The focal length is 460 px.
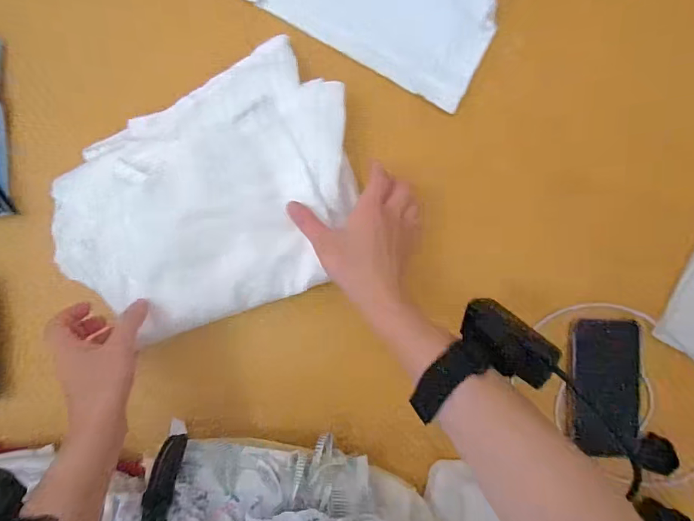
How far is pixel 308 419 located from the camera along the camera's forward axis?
1.699 ft

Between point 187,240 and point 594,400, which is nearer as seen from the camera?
point 187,240

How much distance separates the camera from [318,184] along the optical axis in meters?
0.43

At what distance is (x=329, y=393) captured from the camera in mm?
523

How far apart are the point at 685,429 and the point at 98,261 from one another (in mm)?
634

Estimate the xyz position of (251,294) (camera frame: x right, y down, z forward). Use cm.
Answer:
(-9.3, 3.3, 43.7)

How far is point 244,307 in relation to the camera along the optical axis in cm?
43.8

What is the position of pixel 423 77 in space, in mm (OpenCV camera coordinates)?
(78, -192, 490)

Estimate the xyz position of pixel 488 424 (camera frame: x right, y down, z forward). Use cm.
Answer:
(8.7, 10.3, 29.6)

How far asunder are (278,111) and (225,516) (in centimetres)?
37.5

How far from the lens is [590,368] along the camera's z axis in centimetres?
52.3

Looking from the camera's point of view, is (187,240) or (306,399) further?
(306,399)

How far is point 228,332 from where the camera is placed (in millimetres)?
509

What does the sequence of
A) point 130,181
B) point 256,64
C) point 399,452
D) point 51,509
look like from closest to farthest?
point 51,509, point 130,181, point 256,64, point 399,452

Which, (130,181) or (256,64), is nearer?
(130,181)

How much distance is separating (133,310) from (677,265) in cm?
57.1

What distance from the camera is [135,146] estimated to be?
1.340 ft

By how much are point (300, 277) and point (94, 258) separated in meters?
0.20

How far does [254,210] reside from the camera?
42.3 centimetres

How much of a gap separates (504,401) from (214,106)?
347 mm

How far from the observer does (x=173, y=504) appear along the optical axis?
415 mm

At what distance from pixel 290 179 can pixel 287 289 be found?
0.347 feet

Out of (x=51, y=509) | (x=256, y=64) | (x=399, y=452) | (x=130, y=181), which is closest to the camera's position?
(x=51, y=509)
